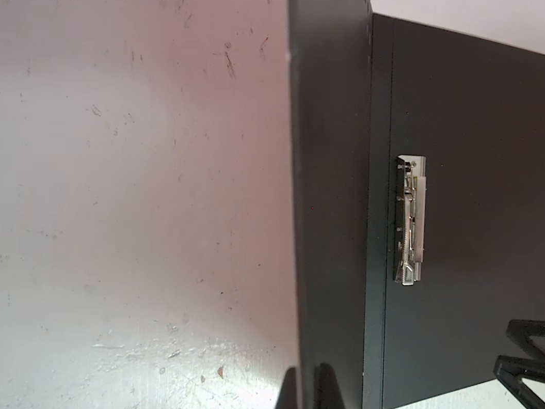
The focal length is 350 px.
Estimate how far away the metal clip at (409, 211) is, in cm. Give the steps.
Actual size ≈ 10.3 cm
Edges: (407, 285), (411, 155)
Apparent size = √((411 − 407)² + (285 − 155)²) = 130 px
Depth = focal length × actual size ÷ apparent size = 350 × 10.3 ÷ 130 = 27.7 cm
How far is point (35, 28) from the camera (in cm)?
19.3
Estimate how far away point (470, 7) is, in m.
0.315
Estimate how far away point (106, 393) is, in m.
0.215
